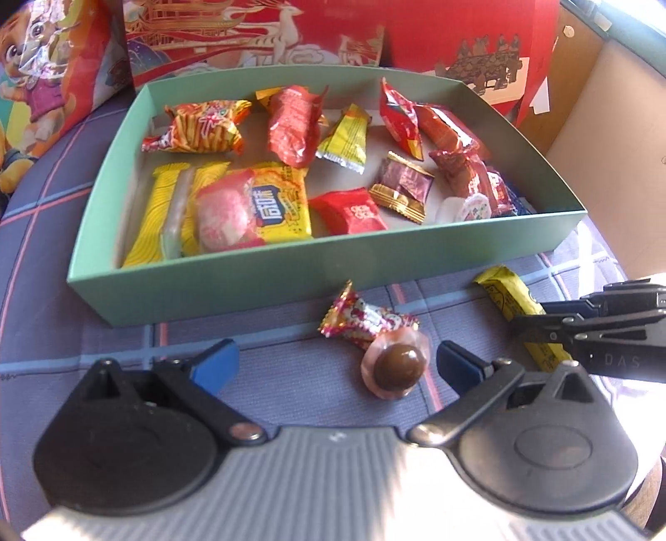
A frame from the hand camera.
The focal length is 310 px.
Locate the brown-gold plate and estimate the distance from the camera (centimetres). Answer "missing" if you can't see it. missing
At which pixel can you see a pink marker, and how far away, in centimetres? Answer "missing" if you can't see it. missing
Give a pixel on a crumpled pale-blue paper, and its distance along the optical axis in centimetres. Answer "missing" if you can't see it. missing
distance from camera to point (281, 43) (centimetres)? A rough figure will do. 30 cm.
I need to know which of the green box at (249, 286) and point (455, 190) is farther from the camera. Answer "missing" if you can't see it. Point (455, 190).
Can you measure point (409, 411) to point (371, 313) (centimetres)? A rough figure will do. 6 cm.
